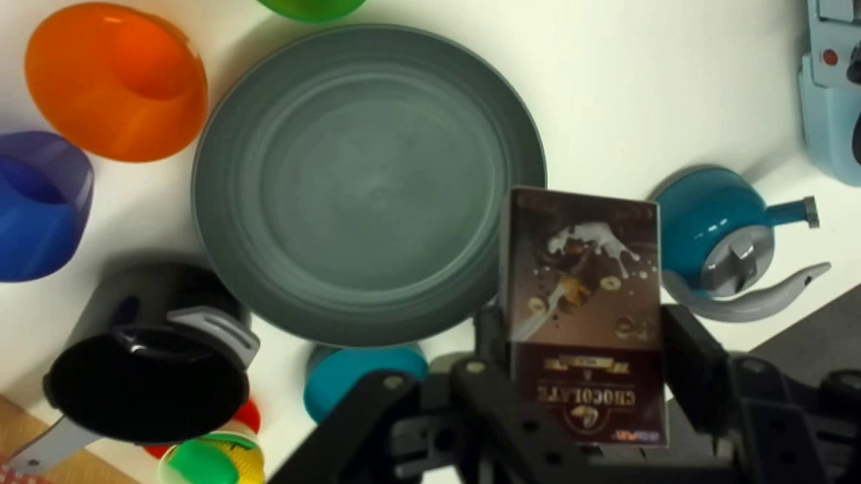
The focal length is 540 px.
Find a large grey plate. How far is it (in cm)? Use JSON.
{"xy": [378, 184], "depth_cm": 42.2}
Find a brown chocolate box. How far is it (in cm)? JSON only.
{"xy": [586, 274], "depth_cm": 15.2}
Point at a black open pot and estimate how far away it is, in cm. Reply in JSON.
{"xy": [144, 371], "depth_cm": 42.4}
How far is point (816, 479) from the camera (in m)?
0.08
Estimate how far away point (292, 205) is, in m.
0.41
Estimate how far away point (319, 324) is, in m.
0.44
